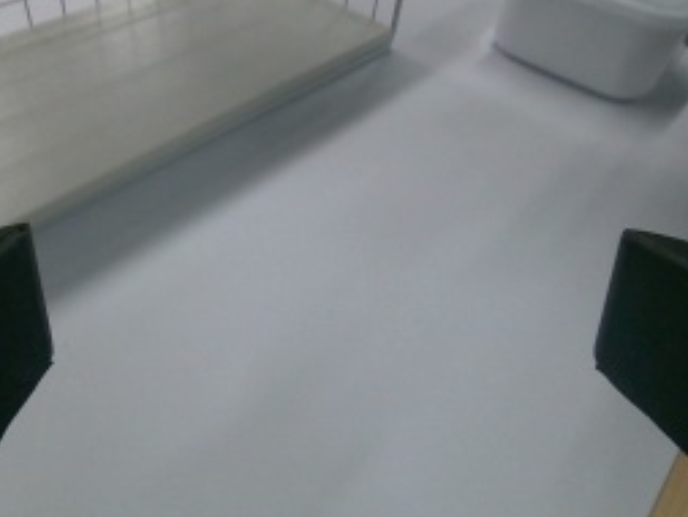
Q1. what is distance of the white lidded tub to the camera
[meters]
A1. 0.379 m from the camera.

Q2. For this image, determine the depth of point [237, 235]. [meters]
A2. Estimated at 0.280 m.

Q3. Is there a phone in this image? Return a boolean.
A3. False

Q4. Can you measure point [395, 510] to point [471, 450]? [meters]
A4. Roughly 0.039 m in a straight line.

